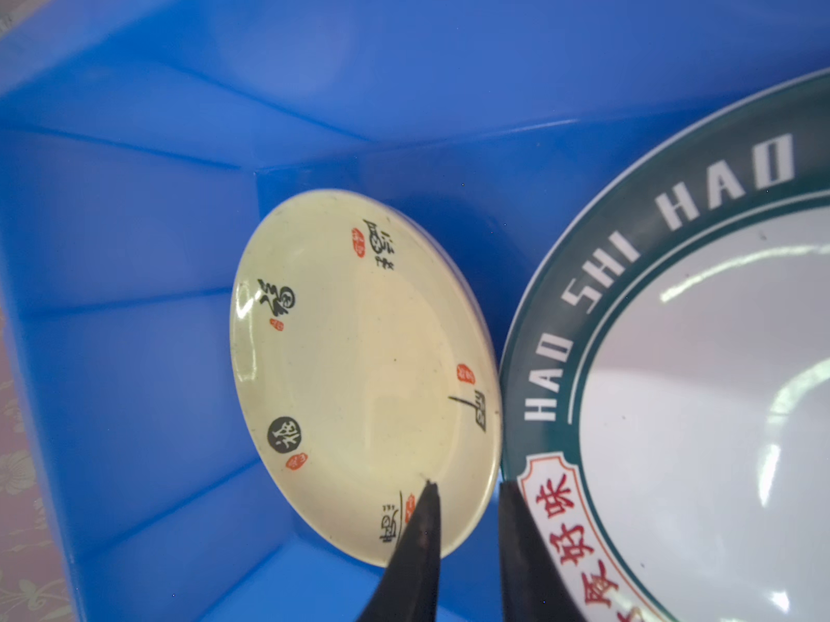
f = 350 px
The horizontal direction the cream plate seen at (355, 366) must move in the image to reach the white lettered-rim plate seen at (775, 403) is right.
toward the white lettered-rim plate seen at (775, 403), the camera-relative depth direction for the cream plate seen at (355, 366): closer
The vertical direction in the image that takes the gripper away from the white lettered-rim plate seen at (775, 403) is down.
